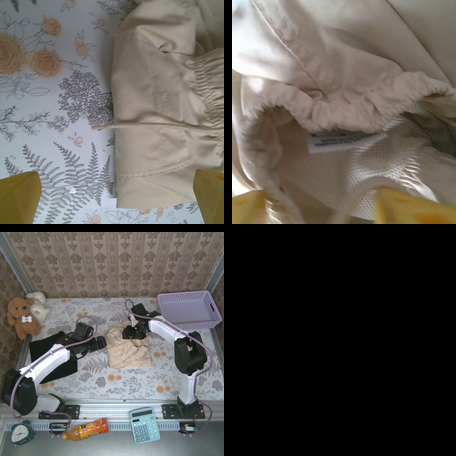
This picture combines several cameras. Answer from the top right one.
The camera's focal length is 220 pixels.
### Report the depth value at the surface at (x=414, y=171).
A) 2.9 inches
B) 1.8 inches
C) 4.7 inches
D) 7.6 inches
C)

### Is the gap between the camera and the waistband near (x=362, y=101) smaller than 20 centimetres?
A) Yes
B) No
A)

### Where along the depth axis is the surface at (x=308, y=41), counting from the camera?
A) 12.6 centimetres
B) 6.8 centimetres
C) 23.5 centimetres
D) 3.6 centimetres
A)

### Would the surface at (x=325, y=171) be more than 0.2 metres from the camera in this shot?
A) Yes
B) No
B)

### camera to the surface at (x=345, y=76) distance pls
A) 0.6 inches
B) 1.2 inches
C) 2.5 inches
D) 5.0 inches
D)

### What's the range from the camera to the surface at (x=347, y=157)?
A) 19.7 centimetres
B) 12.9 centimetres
B)

